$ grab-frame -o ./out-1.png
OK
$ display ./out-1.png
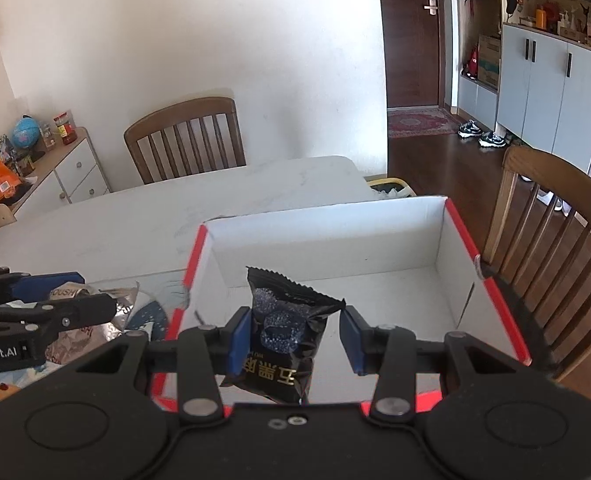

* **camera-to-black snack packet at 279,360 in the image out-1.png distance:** 0.13m.
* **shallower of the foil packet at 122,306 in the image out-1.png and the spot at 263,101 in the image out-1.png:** The foil packet at 122,306 in the image out-1.png.
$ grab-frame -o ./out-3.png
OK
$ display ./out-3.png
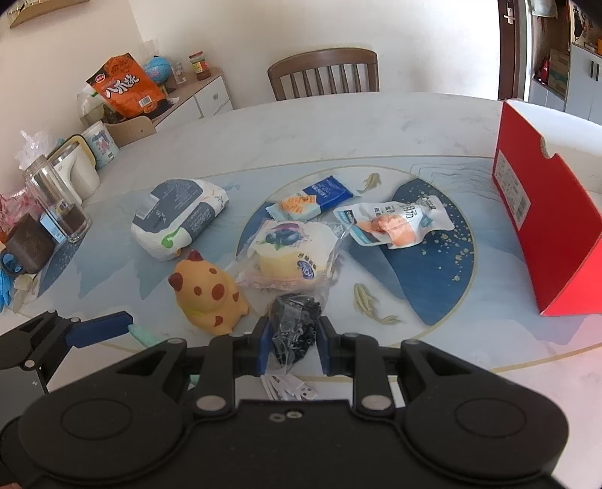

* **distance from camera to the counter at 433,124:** 0.40m.
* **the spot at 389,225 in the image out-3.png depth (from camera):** 0.25m.
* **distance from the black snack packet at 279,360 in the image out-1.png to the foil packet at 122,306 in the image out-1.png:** 0.12m.
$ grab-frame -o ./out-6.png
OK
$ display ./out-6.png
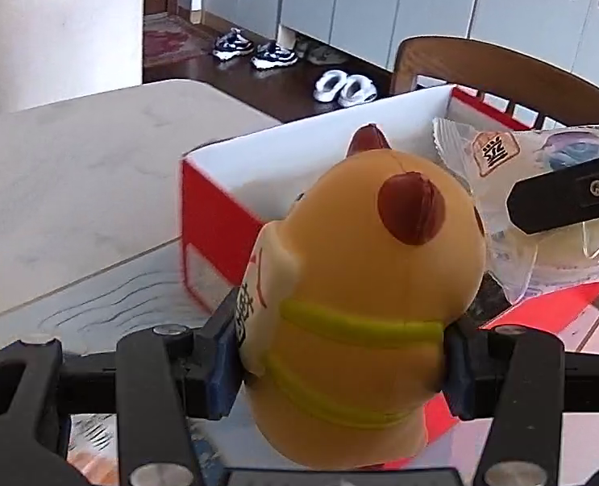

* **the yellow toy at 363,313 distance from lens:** 0.11m.
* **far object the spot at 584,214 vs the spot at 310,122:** The spot at 310,122.
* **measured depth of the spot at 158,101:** 0.68m.
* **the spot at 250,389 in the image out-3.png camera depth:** 0.20m.
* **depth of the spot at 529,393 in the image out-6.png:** 0.08m.
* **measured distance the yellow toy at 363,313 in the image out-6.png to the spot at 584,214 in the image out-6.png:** 0.09m.
